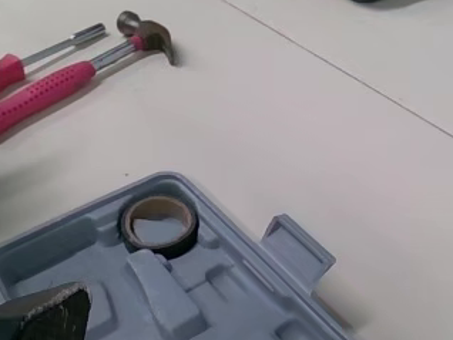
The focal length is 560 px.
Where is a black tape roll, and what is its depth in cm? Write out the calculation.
Location: (157, 206)
Endpoints: (120, 226), (197, 226)
Size in pixels = 197 - 120 = 77 px
True size ~ 4.1 cm
Distance from the camera = focal length * true size / size in pixels = 560 * 4.1 / 77 = 29.8 cm
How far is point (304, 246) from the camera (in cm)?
27.1
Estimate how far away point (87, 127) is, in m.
0.390
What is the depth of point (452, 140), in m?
0.371
